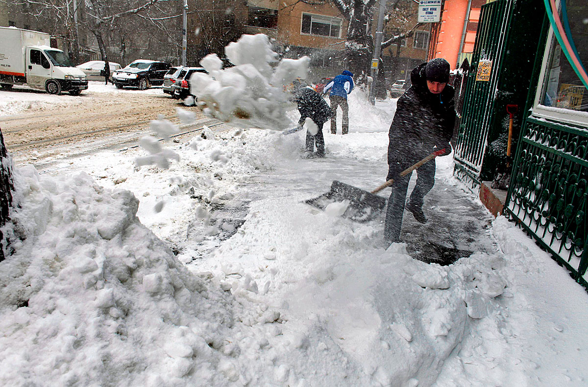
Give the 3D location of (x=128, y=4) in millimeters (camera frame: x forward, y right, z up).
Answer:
(30125, -12972, 14875)

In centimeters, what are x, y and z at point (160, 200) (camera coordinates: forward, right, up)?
(445, -154, -9)

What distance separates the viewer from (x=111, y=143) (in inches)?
316

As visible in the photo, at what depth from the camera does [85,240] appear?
1868 mm

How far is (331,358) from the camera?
6.52ft

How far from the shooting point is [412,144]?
3.66 metres

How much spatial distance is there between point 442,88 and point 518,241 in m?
1.55

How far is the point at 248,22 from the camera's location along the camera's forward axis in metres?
28.7

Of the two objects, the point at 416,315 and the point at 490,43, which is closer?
the point at 416,315

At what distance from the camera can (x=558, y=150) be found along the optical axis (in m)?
3.21

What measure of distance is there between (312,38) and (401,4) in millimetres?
8162

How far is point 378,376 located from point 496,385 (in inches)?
25.9

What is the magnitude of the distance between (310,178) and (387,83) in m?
38.2

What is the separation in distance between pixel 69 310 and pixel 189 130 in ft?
29.3

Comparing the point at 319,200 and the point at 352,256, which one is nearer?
the point at 352,256

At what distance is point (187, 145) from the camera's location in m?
6.89

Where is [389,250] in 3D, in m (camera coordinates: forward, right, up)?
(3.06, 0.76, -0.45)

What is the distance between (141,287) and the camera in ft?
6.05

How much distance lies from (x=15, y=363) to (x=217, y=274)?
161 centimetres

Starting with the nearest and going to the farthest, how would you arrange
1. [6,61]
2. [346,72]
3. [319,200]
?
1. [319,200]
2. [346,72]
3. [6,61]

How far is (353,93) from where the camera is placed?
15.2m

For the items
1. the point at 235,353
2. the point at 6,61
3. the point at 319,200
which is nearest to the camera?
the point at 235,353

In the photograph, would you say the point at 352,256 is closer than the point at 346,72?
Yes
